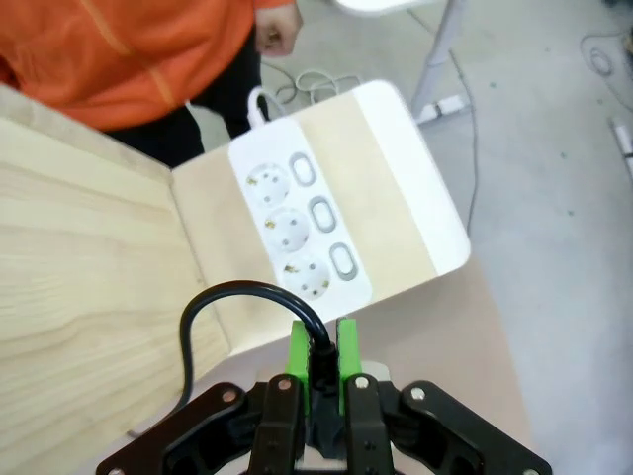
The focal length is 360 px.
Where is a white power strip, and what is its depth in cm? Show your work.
Position in the image: (315, 259)
Edges: (261, 238), (336, 205)
Size in the image = √((336 − 261)² + (238 − 205)²) = 82 px
Actual size ≈ 6.8 cm
Distance from the camera = focal length × actual size ÷ size in the image = 360 × 6.8 ÷ 82 = 29.9 cm
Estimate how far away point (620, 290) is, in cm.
117.6
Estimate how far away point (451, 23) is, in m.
0.65
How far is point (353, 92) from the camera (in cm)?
34.1
